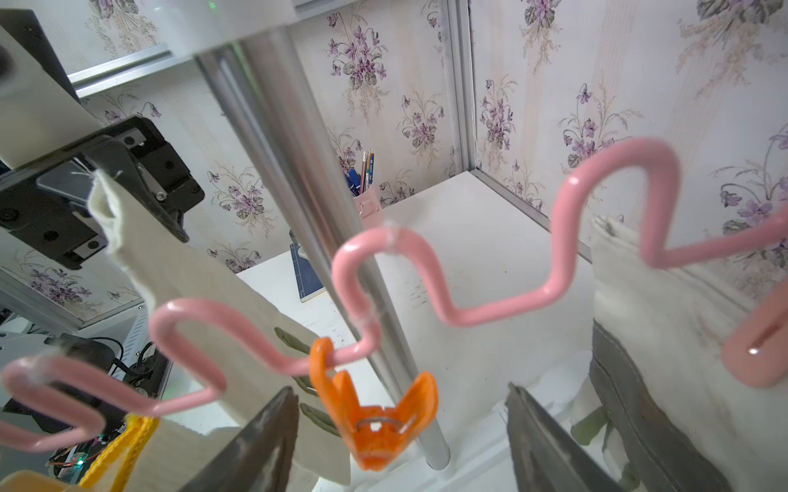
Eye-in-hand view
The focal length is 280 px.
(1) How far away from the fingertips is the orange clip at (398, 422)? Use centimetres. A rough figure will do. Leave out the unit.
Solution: 1
